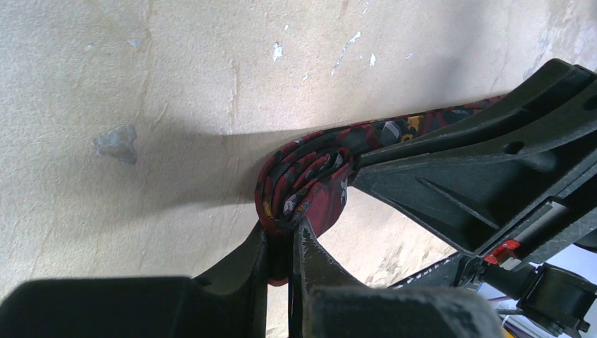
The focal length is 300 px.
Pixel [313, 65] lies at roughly 17 cm from the camera.
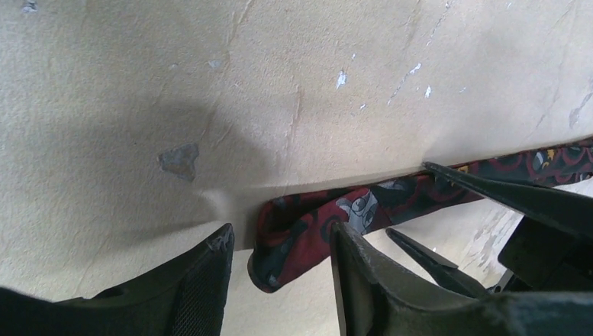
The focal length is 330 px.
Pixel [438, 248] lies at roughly 30 cm from the camera.
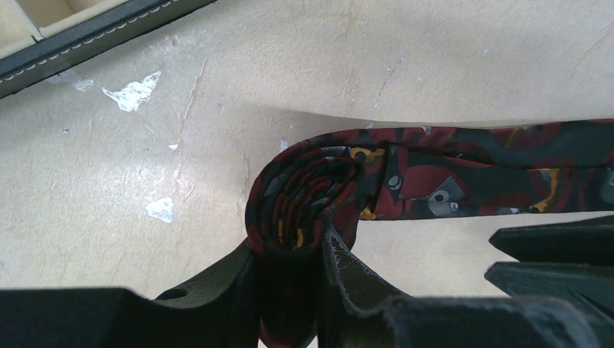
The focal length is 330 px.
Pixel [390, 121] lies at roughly 21 cm from the camera.
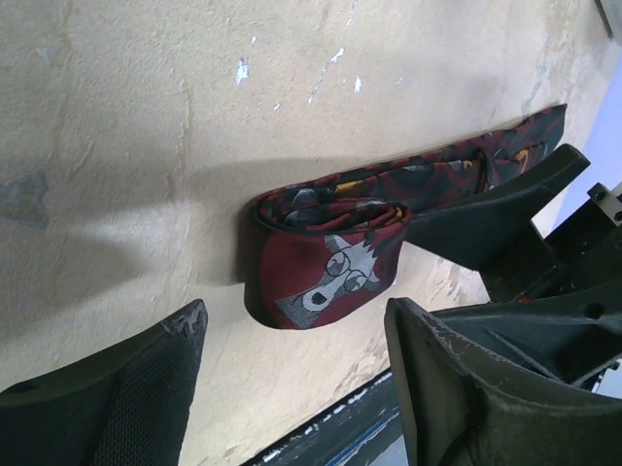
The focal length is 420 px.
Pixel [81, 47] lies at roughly 12 cm from the camera.
